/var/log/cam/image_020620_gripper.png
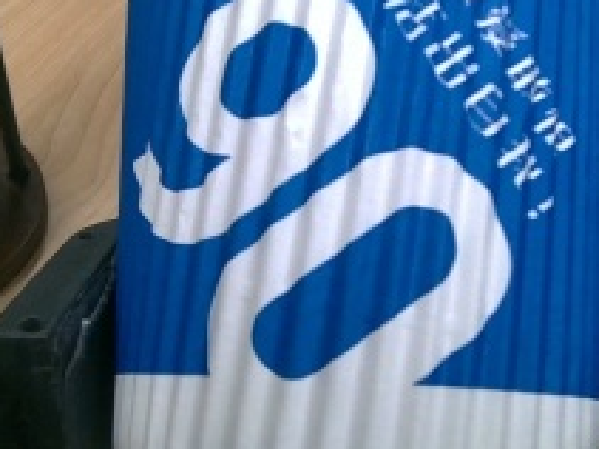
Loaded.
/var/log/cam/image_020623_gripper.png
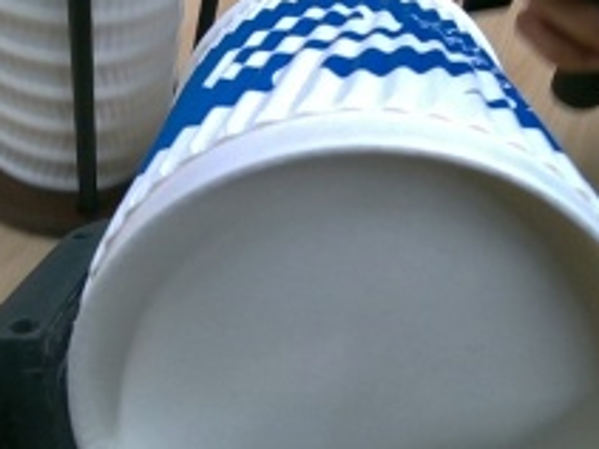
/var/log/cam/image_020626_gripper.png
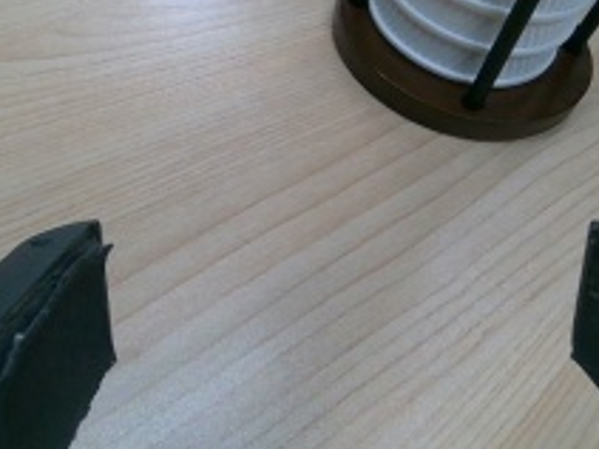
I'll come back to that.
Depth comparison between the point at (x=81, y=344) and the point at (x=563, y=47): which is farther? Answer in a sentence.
I think the point at (x=563, y=47).
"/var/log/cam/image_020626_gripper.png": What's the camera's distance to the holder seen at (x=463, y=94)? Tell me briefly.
Estimated at 226 mm.
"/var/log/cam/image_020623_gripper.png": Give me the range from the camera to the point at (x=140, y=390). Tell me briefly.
Estimated at 69 mm.
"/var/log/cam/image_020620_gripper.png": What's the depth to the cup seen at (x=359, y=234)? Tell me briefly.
Looks like 59 mm.
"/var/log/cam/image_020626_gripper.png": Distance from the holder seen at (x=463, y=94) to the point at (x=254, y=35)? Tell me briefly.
roughly 84 mm
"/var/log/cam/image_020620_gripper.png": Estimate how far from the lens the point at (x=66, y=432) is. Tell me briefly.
About 66 mm from the camera.
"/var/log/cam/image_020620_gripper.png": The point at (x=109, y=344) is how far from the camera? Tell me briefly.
Looks like 77 mm.
